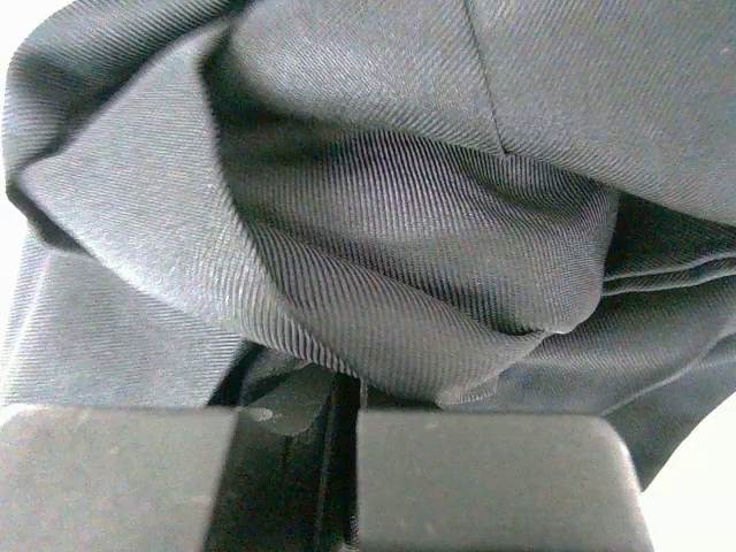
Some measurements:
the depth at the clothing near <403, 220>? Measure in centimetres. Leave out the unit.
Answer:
9.0
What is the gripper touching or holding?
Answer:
It appears to have a fold of dark grey ribbed fabric at its jaws.
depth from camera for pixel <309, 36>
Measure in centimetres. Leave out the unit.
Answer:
8.3
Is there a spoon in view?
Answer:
No, there's no spoon.
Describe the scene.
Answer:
A crumpled piece of dark grey fabric with fine diagonal ribbing and a visible seam fills most of the view. Two grey gripper jaws reach in from the bottom edge, close to the folds. The background behind the cloth is bright white.
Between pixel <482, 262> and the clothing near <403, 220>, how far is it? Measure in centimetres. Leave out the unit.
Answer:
1.8
